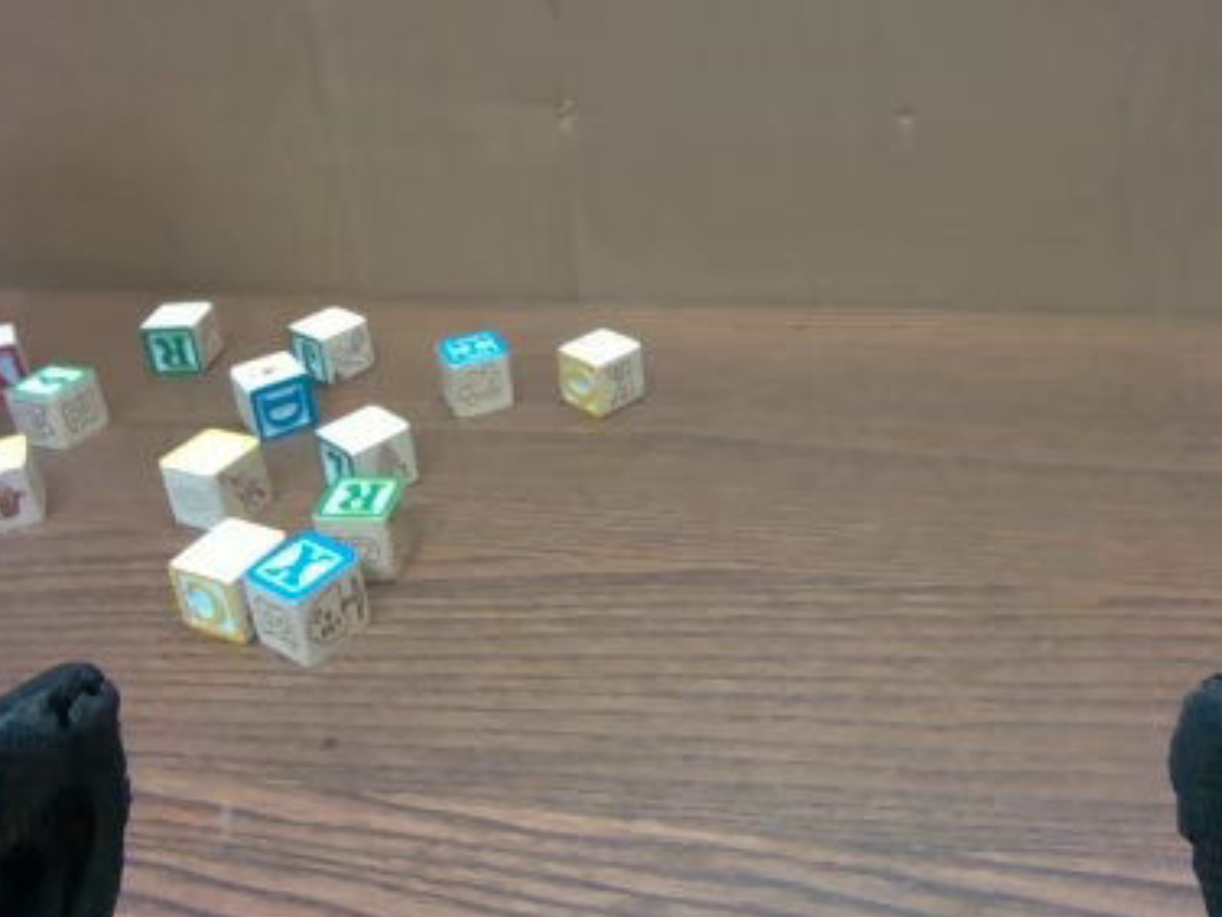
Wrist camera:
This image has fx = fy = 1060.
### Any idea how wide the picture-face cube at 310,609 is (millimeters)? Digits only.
44

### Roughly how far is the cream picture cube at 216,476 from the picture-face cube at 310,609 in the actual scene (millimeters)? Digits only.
103

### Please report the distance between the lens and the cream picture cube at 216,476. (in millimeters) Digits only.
434

